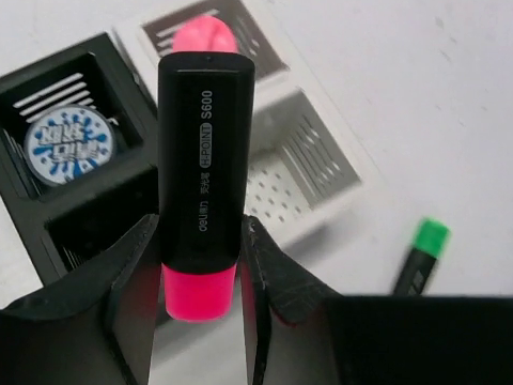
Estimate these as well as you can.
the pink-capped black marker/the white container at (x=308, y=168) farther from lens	The white container
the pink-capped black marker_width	25 mm
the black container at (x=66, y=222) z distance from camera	257 mm
